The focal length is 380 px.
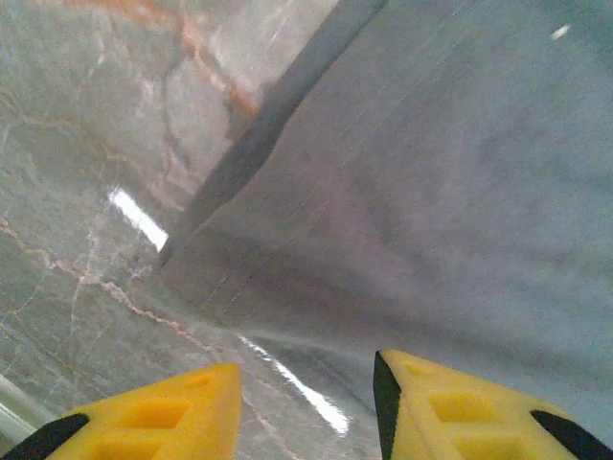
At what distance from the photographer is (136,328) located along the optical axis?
121mm

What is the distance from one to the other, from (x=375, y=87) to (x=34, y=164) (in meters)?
0.099

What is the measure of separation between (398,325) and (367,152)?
0.192ft

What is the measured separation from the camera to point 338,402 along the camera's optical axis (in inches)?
5.25

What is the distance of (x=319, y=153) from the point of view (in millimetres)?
110

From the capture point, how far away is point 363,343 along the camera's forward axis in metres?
0.127

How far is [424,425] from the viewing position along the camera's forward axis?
60mm

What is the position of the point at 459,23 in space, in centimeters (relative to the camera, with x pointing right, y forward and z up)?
(4.3, 10.3, 5.7)

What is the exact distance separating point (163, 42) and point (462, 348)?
0.133m

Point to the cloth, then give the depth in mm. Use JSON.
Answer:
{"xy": [431, 182], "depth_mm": 114}

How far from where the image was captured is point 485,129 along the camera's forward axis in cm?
11.1

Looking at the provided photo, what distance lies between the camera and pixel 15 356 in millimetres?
122

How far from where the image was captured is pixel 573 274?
12.5cm

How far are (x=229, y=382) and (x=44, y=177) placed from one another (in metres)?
0.080

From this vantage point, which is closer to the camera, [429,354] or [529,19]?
[529,19]

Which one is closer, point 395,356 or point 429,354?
point 395,356

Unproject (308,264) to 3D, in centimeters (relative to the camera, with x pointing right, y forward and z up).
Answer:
(0.2, 11.9, -1.1)

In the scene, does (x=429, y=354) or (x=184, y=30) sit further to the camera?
(x=429, y=354)
